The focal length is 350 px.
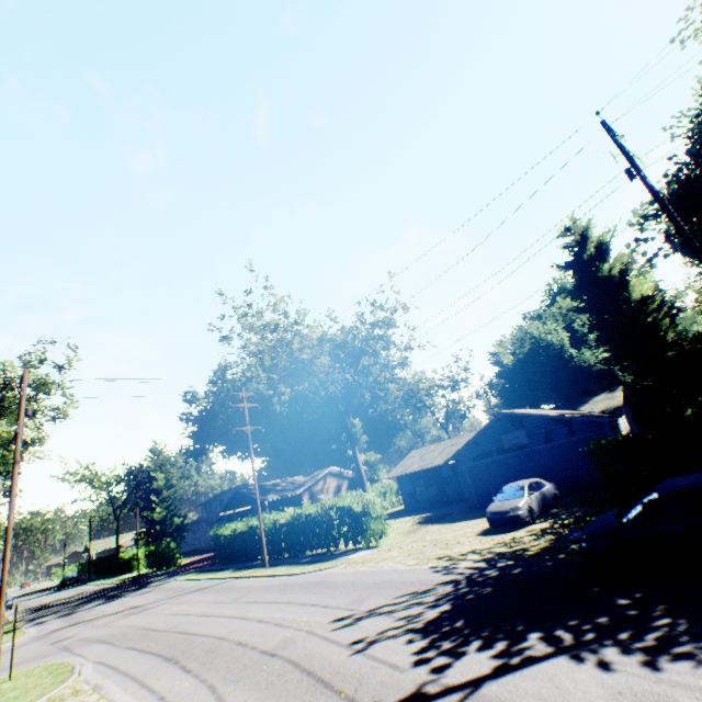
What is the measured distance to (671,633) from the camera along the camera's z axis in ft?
18.4

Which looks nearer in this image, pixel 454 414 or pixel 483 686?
pixel 483 686

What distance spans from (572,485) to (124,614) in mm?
26737

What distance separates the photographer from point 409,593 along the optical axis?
34.8ft

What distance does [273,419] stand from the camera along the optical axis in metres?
68.9

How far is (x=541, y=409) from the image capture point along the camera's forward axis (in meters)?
27.8

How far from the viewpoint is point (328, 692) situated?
6.43 m

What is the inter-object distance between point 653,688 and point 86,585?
2596 inches

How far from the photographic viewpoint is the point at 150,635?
13602 mm

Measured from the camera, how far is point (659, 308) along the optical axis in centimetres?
3281

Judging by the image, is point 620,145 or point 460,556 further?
point 460,556

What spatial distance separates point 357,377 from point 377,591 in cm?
2654

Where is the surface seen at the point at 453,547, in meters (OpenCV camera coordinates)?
(4.32, 8.30, 14.80)

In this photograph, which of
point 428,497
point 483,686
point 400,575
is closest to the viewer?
point 483,686

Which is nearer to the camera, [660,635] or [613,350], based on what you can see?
[660,635]

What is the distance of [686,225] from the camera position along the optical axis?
24984 millimetres

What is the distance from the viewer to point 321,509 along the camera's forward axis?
72.9ft

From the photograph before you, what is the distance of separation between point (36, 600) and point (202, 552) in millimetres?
19267

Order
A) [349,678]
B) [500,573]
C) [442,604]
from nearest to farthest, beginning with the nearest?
[349,678] < [442,604] < [500,573]

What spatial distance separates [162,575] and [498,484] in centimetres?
3247

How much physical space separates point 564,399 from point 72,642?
5438 centimetres

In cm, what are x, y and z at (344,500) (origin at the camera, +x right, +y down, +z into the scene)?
(-35, 878, 2059)

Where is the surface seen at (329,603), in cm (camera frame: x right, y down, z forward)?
(-71, 843, 1170)
